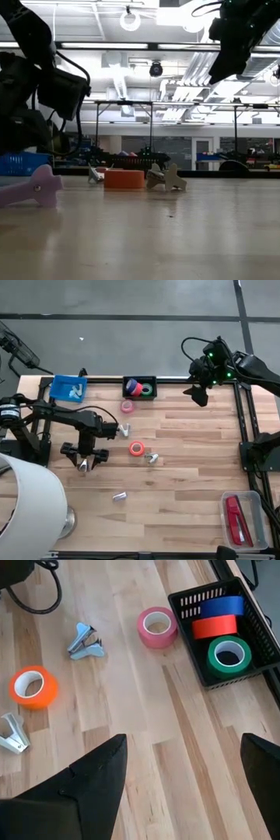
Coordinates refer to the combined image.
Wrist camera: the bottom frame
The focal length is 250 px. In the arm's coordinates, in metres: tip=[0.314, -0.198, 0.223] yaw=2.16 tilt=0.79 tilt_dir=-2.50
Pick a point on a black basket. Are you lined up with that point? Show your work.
Black basket: at (264, 653)
Spot straight below the gripper: (181, 790)
Offset right in the image ≈ 0.121 m
Offset up in the image ≈ 0.176 m
Image right, in the arm's axes = (cos(yaw), sin(yaw)) = (cos(2.16), sin(2.16)) = (-0.556, 0.831)
Image up, in the arm's axes = (-sin(yaw), cos(yaw)) = (-0.831, -0.556)
Move = offset right × image right + offset up × image up = 0.121 × (-0.556, 0.831) + 0.176 × (-0.831, -0.556) = (-0.214, 0.003) m
New position = tip + move = (0.314, -0.198) + (-0.214, 0.003) = (0.100, -0.195) m
Length of the move = √((-0.214)² + 0.003²) = 0.214 m
Lined up (within 0.02 m)? 0.214 ≥ 0.02, so no
